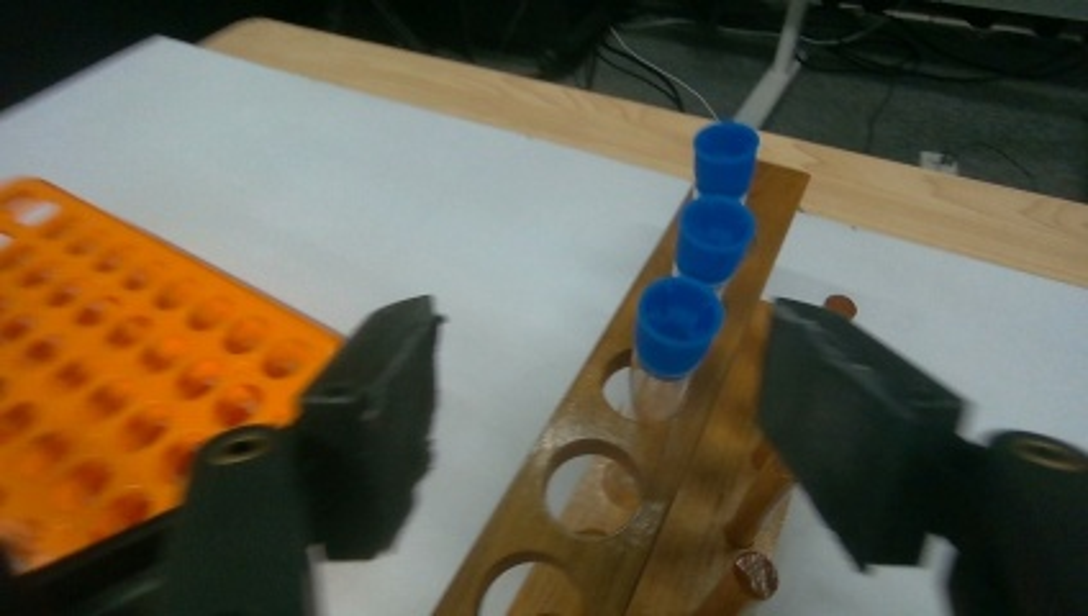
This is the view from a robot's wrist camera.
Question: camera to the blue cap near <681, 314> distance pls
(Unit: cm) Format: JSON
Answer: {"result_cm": 11.0}

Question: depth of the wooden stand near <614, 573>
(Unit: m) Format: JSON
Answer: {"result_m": 0.115}

